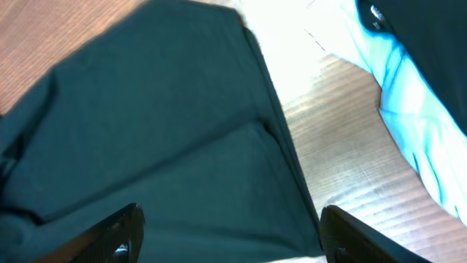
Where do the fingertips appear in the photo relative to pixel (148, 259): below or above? Above
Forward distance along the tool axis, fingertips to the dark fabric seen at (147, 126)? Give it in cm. Approx. 19.2 centimetres
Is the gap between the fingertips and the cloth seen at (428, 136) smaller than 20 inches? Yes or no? Yes
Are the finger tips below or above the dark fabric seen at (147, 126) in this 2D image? Below
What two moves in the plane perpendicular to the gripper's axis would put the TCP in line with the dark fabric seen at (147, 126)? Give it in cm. Left by 10.4 centimetres, down by 4.4 centimetres
